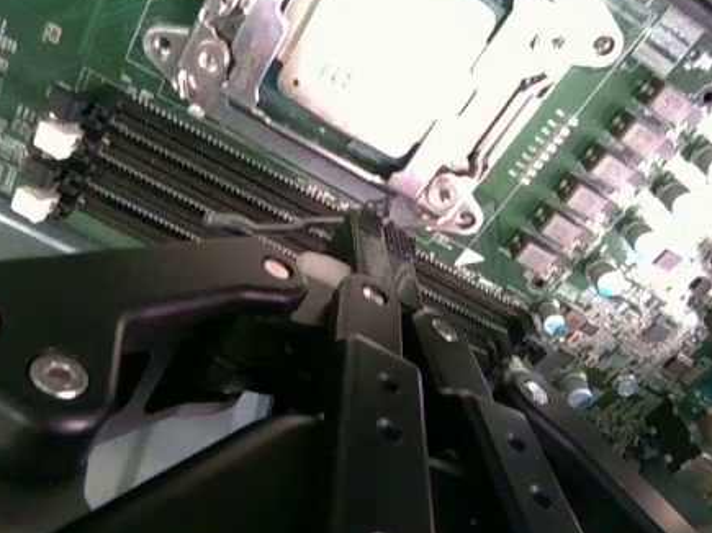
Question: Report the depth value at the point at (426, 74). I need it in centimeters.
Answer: 16.0 cm.

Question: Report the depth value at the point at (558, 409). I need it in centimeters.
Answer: 11.9 cm.

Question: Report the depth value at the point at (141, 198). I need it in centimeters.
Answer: 18.0 cm.

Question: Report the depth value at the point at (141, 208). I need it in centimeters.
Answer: 18.2 cm.

